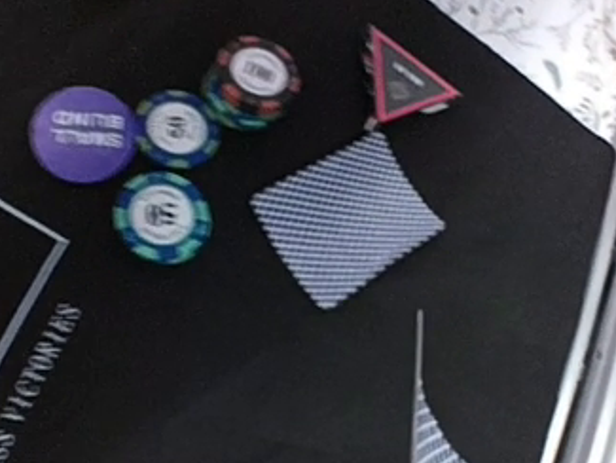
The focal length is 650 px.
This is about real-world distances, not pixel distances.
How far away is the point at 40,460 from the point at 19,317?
5.6 centimetres

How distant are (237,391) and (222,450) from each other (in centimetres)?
2.6

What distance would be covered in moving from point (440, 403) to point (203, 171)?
0.156 meters

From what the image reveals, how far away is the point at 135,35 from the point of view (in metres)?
0.301

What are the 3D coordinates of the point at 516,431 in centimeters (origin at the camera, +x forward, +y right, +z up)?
(31.0, 10.7, -10.3)

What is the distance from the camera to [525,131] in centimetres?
38.4

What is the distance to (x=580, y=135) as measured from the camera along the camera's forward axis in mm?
406

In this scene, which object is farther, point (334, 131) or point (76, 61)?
point (334, 131)

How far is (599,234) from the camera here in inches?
15.04

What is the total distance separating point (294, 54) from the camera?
335 mm

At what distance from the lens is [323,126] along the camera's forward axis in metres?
0.326

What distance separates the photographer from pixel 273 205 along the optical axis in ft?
0.975

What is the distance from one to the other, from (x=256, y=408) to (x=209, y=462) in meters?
0.031

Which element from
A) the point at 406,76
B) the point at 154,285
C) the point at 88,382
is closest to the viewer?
the point at 88,382

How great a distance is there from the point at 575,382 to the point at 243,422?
0.197 m

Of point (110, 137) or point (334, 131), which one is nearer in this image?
point (110, 137)

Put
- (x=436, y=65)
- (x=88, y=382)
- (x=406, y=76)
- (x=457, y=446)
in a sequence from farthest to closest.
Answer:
(x=436, y=65) > (x=406, y=76) > (x=457, y=446) > (x=88, y=382)

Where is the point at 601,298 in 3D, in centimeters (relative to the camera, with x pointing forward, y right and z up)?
(36.9, 18.1, -4.0)

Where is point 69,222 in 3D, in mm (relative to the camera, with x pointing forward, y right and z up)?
(261, -101, 5)

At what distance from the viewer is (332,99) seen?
335 millimetres

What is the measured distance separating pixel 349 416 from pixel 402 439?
2.9 cm

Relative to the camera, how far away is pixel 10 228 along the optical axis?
25.0 centimetres

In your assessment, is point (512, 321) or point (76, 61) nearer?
point (76, 61)
